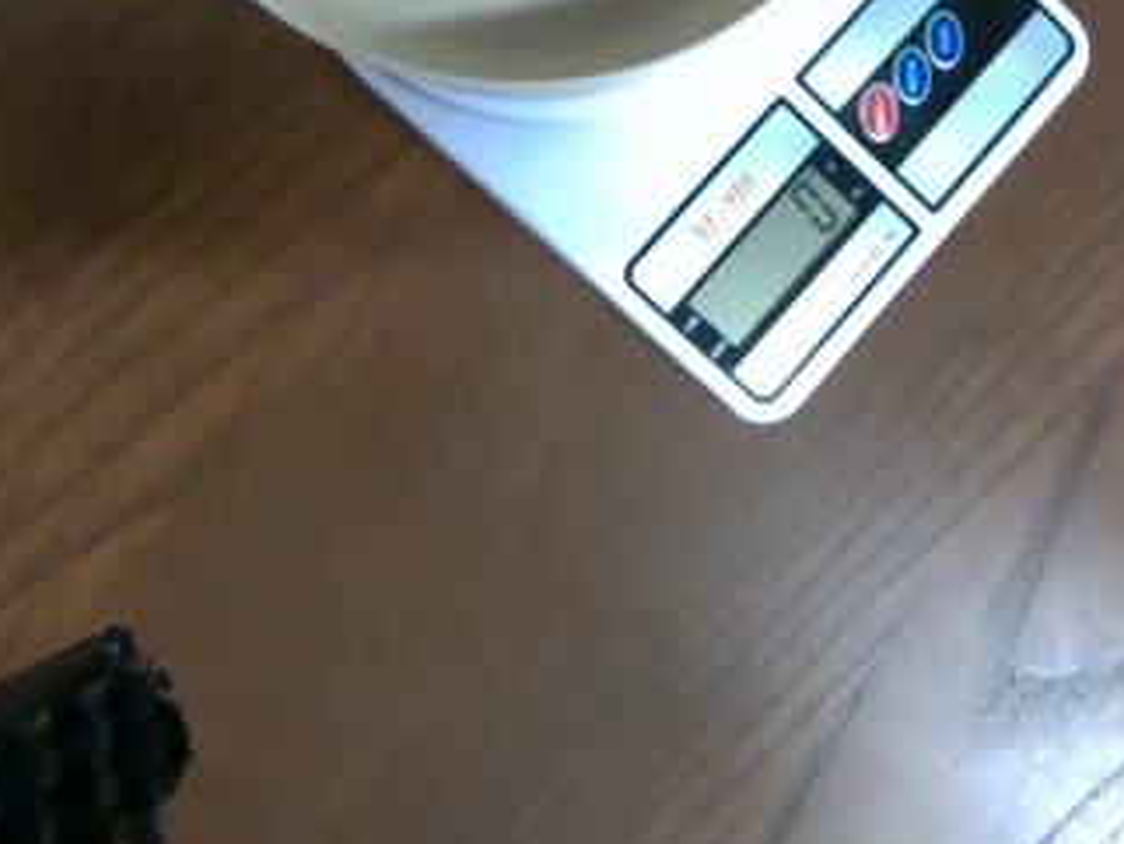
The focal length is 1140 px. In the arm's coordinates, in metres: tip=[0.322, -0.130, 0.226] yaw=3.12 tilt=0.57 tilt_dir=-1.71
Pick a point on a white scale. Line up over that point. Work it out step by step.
White scale: at (751, 187)
Going straight down, the gripper lands at: (646, 520)
Gap right in the image ≈ 0.027 m
Gap up in the image ≈ 0.093 m
Image right, in the arm's axes = (cos(yaw), sin(yaw)) = (cos(3.12), sin(3.12)) = (-1.000, 0.022)
Image up, in the arm's axes = (-sin(yaw), cos(yaw)) = (-0.022, -1.000)
Move = gap right × image right + gap up × image up = 0.027 × (-1.000, 0.022) + 0.093 × (-0.022, -1.000) = (-0.029, -0.092) m
New position = tip + move = (0.322, -0.130) + (-0.029, -0.092) = (0.293, -0.222) m
Length of the move = √((-0.029)² + (-0.092)²) = 0.096 m
Lined up before moving (within 0.02 m)? 0.096 ≥ 0.02, so no
